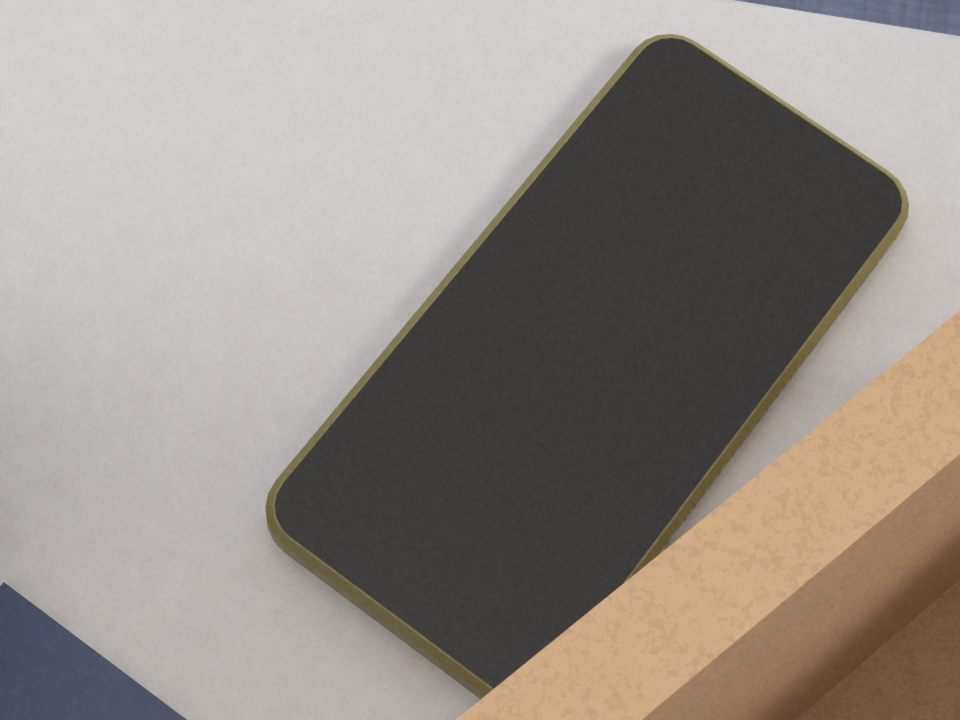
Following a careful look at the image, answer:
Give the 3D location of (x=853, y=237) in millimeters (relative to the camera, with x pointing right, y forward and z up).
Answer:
(83, 520, 27)

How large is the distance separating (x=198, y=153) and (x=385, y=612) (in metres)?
0.12

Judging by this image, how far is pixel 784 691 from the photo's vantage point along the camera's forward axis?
15.38 inches

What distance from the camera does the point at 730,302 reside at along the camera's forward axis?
512 mm

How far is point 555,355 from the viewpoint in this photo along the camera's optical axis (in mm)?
506

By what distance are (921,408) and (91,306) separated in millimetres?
273

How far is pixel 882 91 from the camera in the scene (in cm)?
54.3

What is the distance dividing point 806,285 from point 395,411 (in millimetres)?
95

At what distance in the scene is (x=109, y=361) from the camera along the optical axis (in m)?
0.51

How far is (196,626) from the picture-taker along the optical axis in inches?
19.21

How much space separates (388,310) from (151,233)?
5.6 cm

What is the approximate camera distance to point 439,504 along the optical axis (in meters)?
0.49

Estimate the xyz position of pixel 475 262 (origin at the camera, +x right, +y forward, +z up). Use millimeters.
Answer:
(-1, 513, 21)

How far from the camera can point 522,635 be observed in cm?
48.2

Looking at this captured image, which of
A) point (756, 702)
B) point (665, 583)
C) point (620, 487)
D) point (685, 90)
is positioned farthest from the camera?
point (685, 90)

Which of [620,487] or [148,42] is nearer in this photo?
[620,487]
